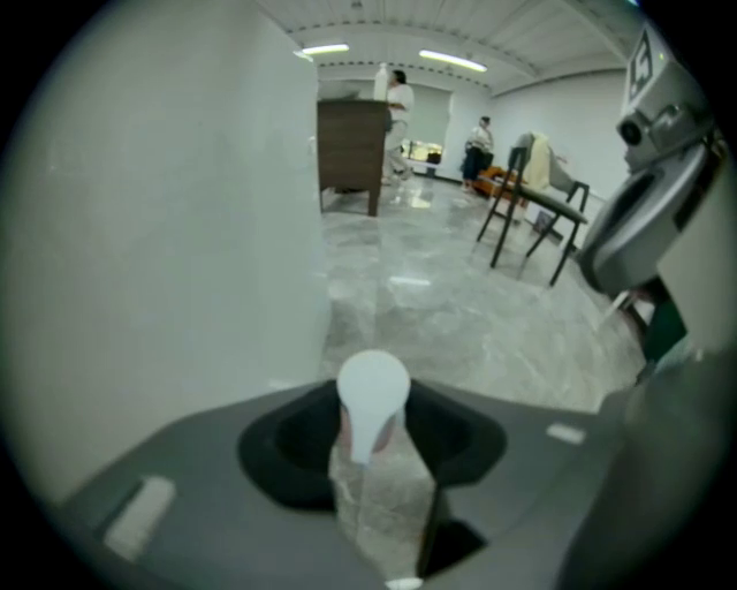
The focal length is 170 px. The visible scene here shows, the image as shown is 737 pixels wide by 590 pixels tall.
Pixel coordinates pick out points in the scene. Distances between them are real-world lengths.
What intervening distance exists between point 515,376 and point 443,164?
5.138 metres

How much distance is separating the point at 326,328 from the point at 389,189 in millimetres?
2126

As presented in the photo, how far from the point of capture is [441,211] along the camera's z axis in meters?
1.445

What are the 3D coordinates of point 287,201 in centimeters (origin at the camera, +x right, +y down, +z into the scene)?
(-10.0, -11.5, 18.4)

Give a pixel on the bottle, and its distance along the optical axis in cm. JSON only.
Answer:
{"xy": [372, 402], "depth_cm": 8.2}

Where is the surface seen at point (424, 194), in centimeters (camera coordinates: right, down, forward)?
(70.6, -132.0, 201.2)

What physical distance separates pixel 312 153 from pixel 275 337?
0.286m

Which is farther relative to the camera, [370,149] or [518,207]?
[518,207]

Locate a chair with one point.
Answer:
(539, 198)

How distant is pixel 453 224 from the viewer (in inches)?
47.78

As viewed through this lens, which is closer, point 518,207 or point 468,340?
point 468,340

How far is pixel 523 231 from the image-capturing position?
1.488 metres

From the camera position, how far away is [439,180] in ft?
12.371

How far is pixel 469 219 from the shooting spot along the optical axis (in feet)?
4.555

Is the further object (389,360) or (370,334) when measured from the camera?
(370,334)

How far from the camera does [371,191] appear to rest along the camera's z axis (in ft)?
3.369

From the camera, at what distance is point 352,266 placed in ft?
2.284

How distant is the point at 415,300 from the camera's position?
1.898 ft

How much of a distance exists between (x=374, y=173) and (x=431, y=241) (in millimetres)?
549

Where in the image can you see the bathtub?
[150,231]

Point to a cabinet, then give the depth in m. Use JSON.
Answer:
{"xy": [351, 137], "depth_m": 0.804}
